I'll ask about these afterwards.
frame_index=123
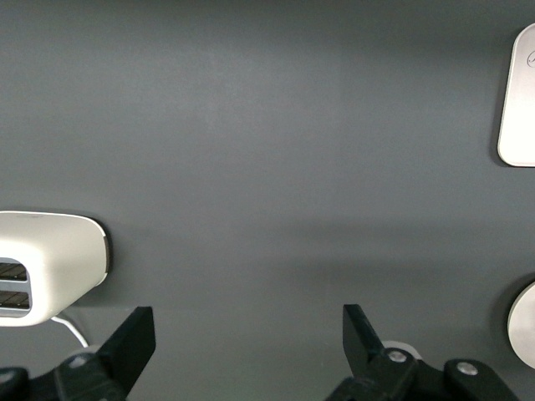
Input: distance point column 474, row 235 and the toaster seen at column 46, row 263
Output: ~26.8 inches
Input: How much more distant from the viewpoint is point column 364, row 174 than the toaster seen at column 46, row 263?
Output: Something like 4.7 inches.
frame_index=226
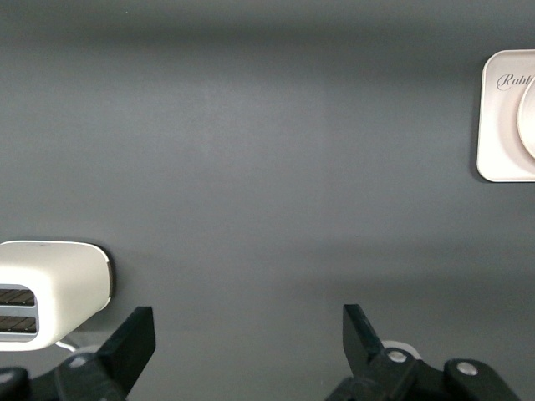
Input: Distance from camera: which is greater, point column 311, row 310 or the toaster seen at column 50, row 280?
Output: My answer is point column 311, row 310.
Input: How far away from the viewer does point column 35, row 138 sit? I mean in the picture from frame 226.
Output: Point column 35, row 138 sits about 23.6 inches away.
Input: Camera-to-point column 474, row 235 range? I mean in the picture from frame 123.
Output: Somewhere near 22.4 inches.
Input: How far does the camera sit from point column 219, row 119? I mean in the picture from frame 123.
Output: I'd say 21.5 inches.
